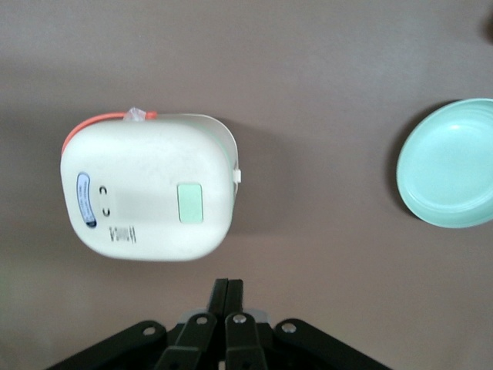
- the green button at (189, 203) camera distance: 313 mm.
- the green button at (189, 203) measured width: 26 mm.
